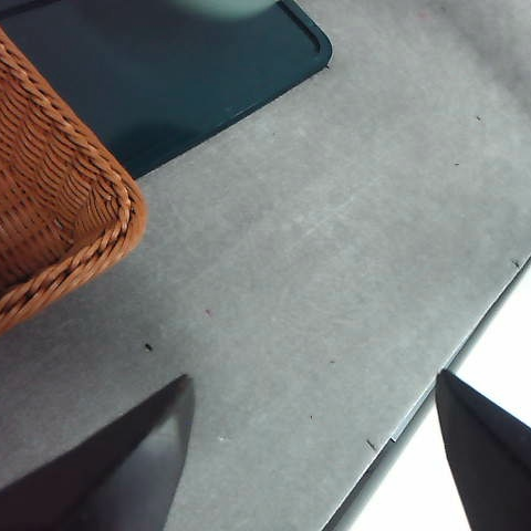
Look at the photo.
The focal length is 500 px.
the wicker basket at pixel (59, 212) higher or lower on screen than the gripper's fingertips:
higher
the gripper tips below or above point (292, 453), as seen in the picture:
above
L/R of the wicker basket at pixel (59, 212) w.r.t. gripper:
left
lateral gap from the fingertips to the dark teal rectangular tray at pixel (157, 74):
5 inches left
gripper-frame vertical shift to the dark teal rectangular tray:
3 inches up
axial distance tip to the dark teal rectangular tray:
12 inches
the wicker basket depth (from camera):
12 inches
